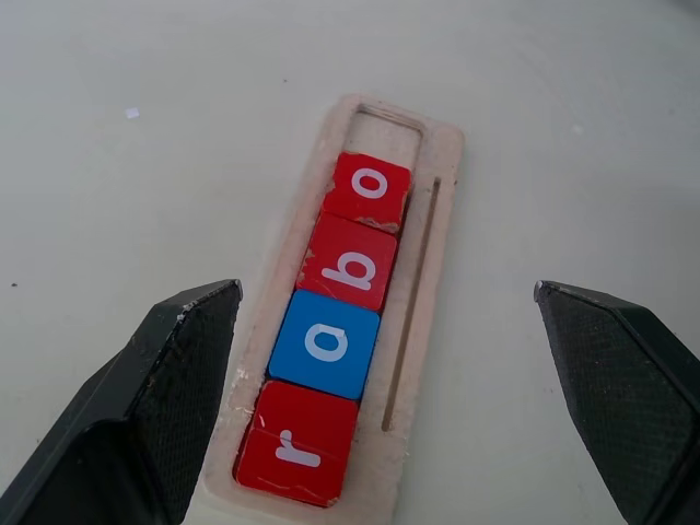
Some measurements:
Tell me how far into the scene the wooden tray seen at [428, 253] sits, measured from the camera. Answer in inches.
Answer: 6.7 inches
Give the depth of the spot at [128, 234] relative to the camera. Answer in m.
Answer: 0.154 meters
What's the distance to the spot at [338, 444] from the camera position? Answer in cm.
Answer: 12.8 centimeters
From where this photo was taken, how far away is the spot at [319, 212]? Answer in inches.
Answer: 6.5 inches
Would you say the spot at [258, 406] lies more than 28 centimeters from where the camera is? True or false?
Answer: False
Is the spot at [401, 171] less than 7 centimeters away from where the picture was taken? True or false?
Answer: False
